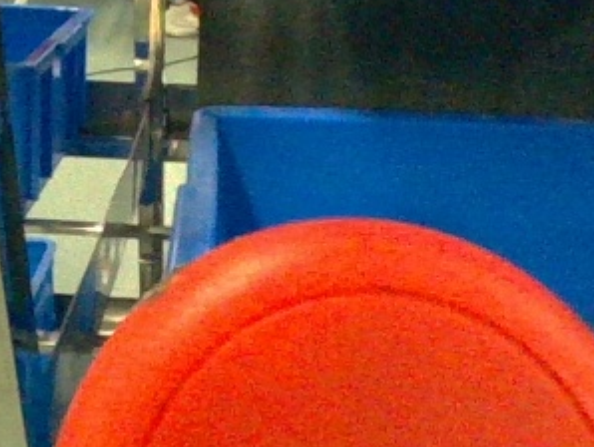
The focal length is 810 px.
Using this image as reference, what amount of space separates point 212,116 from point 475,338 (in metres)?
0.485

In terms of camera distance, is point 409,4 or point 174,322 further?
point 409,4

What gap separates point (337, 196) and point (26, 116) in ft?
1.211

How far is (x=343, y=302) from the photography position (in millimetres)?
76

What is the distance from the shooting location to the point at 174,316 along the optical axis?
0.060m

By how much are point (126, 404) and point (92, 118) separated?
1.122 m

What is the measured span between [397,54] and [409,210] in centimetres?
11.3

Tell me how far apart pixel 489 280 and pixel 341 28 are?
0.498m

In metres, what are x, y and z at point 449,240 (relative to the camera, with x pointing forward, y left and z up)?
(0.079, -0.014, -0.002)

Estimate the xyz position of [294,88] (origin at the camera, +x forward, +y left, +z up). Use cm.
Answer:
(57.4, 0.3, 9.6)

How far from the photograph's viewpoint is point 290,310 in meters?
0.075

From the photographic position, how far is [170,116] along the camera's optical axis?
45.24 inches

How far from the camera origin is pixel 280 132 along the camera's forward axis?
1.850 feet

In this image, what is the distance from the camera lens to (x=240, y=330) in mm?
74

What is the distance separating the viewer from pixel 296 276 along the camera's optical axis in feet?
0.249

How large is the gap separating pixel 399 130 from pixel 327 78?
62 mm

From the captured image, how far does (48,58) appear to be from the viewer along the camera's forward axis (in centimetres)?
81.9

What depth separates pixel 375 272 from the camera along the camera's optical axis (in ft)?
0.252

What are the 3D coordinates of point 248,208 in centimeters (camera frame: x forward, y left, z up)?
(59.2, 3.7, 1.1)
